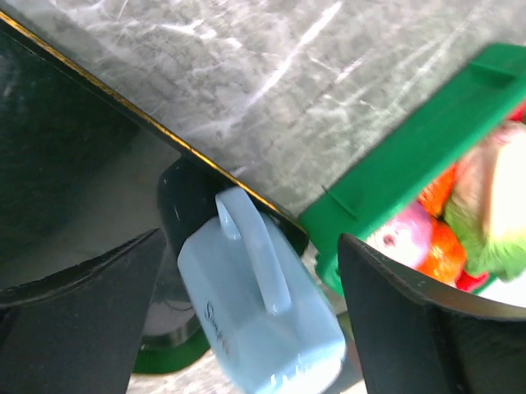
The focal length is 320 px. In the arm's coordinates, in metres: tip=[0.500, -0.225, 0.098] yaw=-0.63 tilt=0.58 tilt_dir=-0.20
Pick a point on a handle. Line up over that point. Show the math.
Handle: pixel (242, 222)
Where the gripper would land: (194, 166)
Error right in the image ~ 0.008 m
Error up in the image ~ -0.011 m
Image right, in the arm's axes = (cos(yaw), sin(yaw)) = (cos(-0.63), sin(-0.63)) = (0.808, -0.589)
Image up, in the arm's axes = (-sin(yaw), cos(yaw)) = (0.589, 0.808)
Move = error right * image right + error up * image up = 0.008 * (0.808, -0.589) + (-0.011) * (0.589, 0.808) = (0.000, -0.014) m
Goal = tip + move = (0.500, -0.225) + (0.000, -0.014) = (0.500, -0.239) m
Distance to move = sqrt(0.000**2 + (-0.014)**2) = 0.014 m
Lined up already (within 0.02 m)? 0.014 < 0.02, so yes
